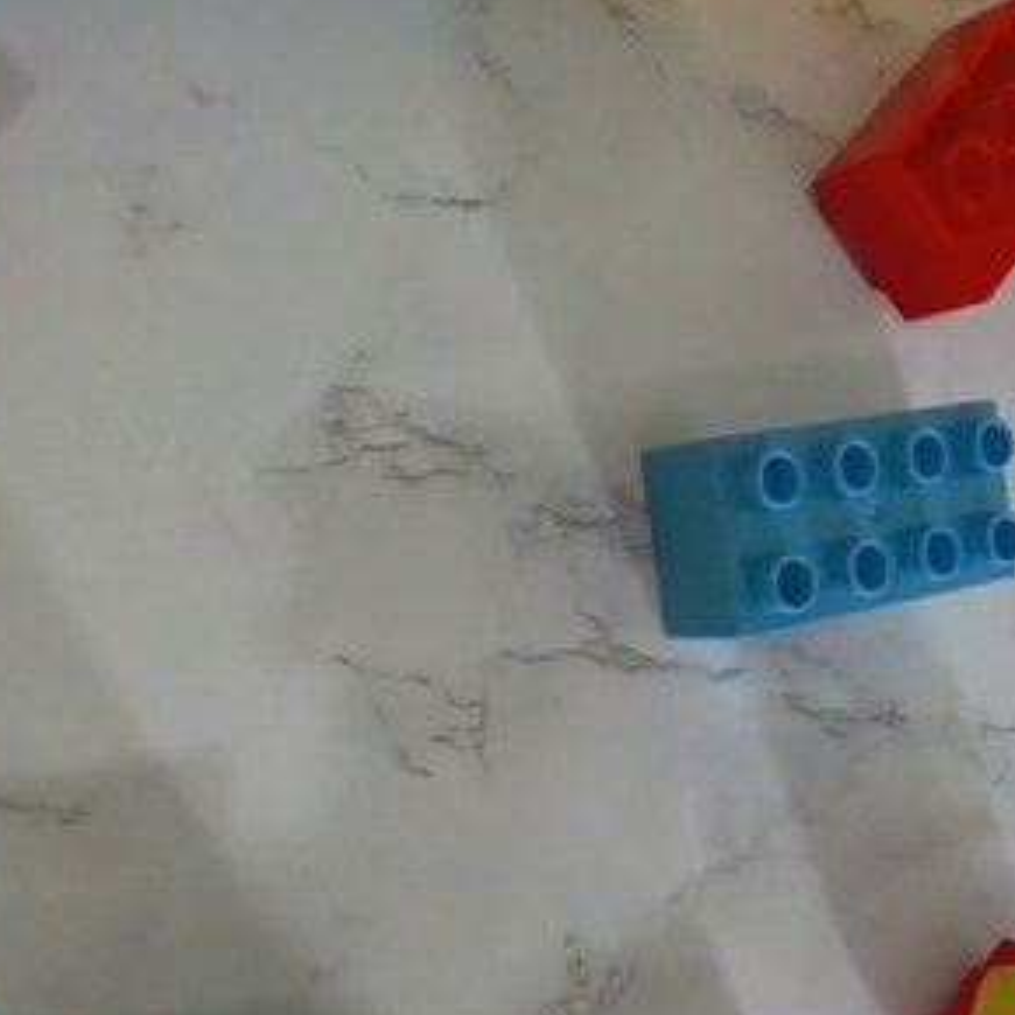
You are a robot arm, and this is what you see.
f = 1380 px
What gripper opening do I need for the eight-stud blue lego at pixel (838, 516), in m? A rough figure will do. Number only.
0.03
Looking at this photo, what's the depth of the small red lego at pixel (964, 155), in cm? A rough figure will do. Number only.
23
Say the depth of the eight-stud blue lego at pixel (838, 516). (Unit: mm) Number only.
219
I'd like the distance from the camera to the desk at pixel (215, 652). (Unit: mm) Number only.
191
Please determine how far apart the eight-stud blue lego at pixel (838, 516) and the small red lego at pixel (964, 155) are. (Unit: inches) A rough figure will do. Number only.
3
